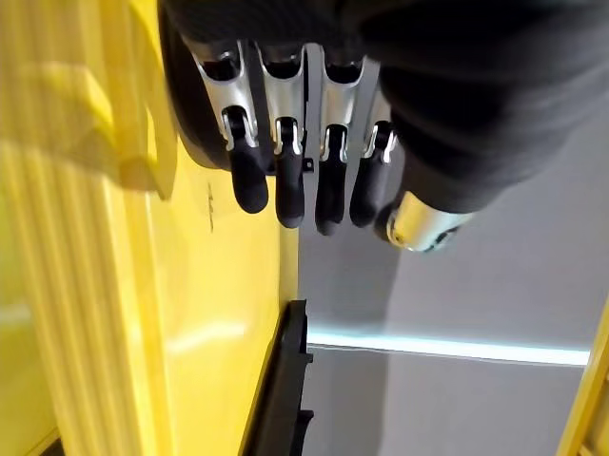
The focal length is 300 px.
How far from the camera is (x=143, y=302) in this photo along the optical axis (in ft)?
0.43

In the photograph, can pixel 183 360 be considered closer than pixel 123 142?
No

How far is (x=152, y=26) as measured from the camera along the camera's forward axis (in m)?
0.12

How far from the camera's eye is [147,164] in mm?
124

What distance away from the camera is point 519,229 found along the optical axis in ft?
2.37

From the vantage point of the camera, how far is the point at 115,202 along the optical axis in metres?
0.12

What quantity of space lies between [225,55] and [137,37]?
53mm

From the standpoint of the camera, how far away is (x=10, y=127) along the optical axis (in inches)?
4.33

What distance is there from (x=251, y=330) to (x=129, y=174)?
0.21 meters

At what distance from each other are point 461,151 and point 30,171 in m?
0.15

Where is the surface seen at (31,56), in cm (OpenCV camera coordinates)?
(-10.4, -7.0, 10.8)

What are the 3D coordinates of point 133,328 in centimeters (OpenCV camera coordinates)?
(-7.8, 3.7, 13.1)

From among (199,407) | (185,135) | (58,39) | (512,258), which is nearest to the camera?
(58,39)

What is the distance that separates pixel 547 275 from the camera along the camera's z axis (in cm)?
74.6

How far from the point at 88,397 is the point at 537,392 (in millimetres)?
1052

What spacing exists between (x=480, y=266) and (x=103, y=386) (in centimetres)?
80.7

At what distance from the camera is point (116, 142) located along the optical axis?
119mm

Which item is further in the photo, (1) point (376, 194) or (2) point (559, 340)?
(2) point (559, 340)

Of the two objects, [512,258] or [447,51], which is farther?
[512,258]

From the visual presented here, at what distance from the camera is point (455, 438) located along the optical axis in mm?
866

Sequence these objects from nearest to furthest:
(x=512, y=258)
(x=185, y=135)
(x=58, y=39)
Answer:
(x=58, y=39), (x=185, y=135), (x=512, y=258)

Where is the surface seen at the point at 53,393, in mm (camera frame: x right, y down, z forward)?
(-118, 69, 136)

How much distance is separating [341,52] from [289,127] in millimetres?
36
